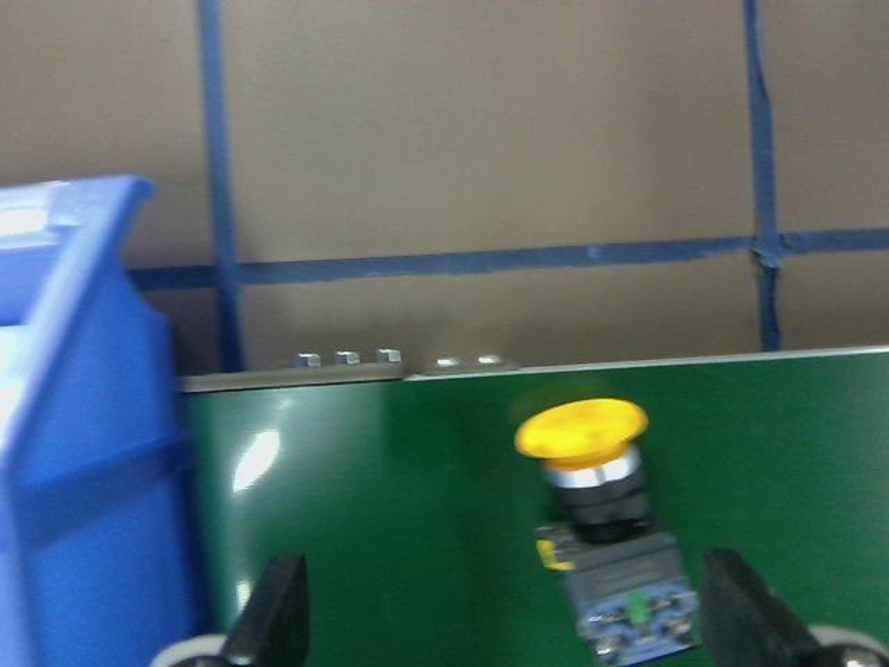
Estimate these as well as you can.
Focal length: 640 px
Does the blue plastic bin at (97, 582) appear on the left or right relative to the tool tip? left
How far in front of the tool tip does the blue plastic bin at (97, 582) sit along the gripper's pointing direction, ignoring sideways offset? 35mm
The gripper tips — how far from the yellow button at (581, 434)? 70mm
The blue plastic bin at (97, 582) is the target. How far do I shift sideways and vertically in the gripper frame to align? left 121mm / down 23mm
